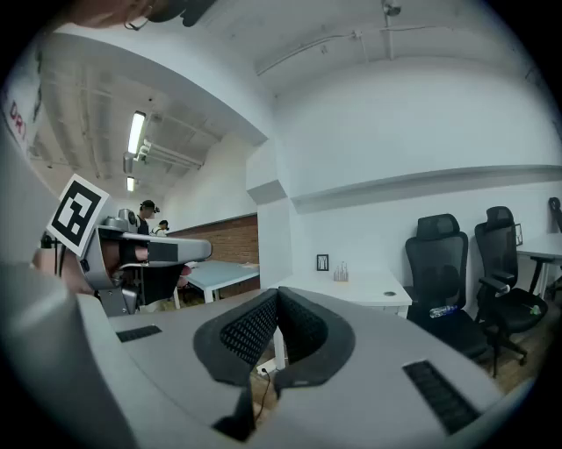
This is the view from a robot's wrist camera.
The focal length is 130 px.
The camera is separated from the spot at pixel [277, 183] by 45 inches.
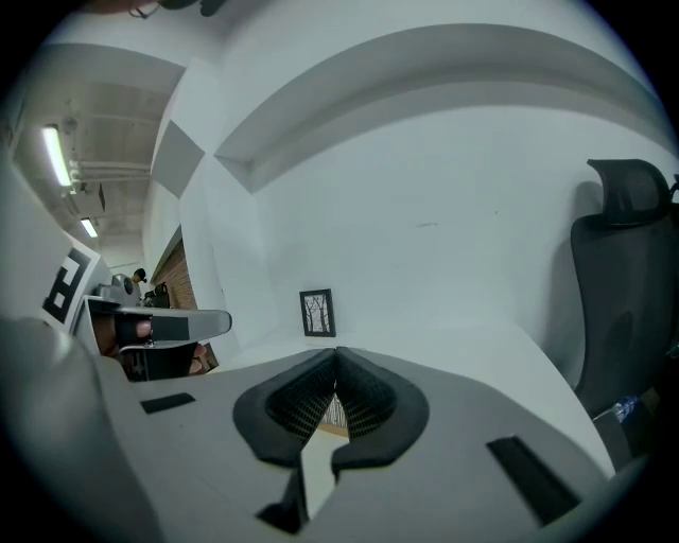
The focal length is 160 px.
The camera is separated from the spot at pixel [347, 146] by 15 inches.
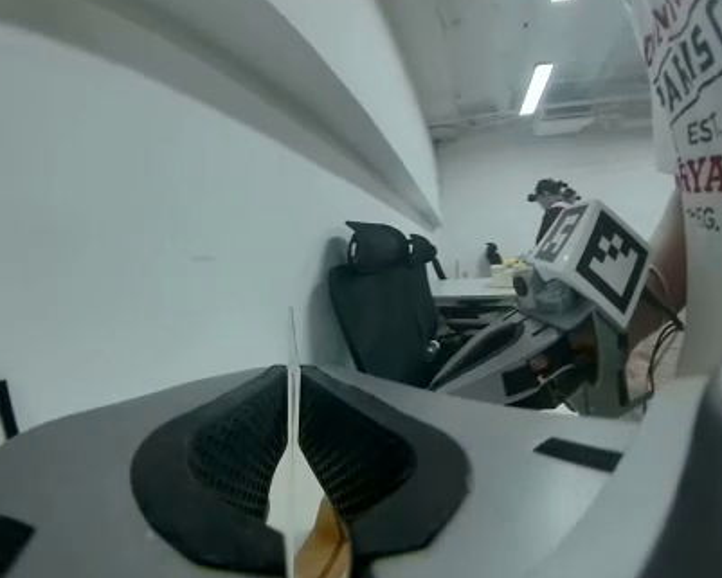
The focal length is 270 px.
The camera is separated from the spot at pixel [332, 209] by 34 inches.
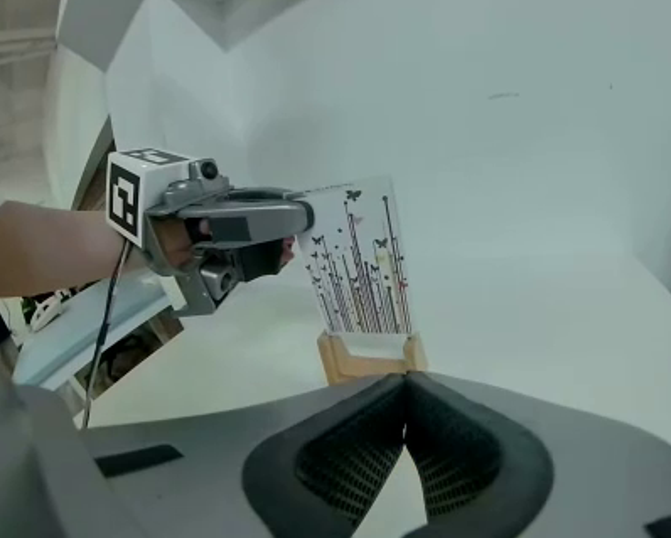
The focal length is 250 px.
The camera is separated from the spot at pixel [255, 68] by 19 inches.
